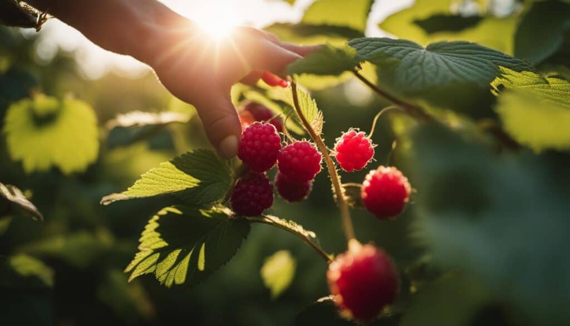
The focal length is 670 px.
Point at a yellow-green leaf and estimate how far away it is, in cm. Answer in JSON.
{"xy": [51, 134], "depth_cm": 45.8}
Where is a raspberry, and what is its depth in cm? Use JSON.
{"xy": [362, 281], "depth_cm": 19.9}
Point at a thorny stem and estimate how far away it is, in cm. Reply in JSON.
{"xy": [329, 167], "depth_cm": 24.9}
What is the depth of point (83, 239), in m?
0.546
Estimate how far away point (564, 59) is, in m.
0.319
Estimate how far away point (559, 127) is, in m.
0.200
